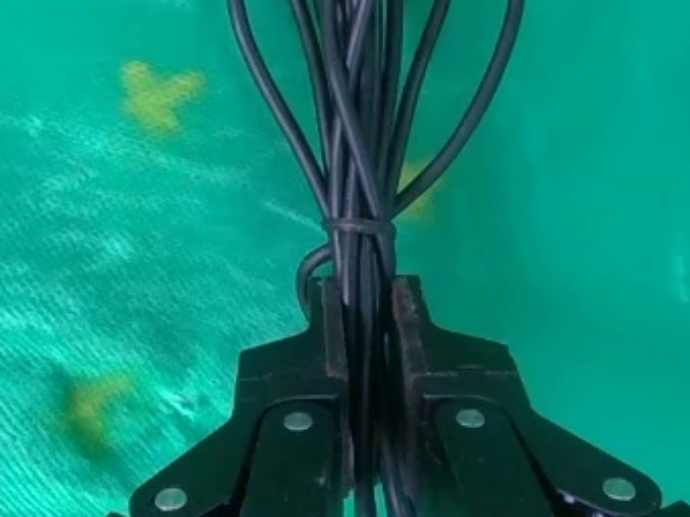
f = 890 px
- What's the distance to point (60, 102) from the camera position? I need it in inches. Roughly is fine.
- Point (60, 102) sits 6 in from the camera.
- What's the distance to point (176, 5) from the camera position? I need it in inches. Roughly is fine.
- Point (176, 5) sits 6 in from the camera.
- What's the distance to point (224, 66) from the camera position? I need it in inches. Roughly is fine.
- Point (224, 66) sits 7 in from the camera.
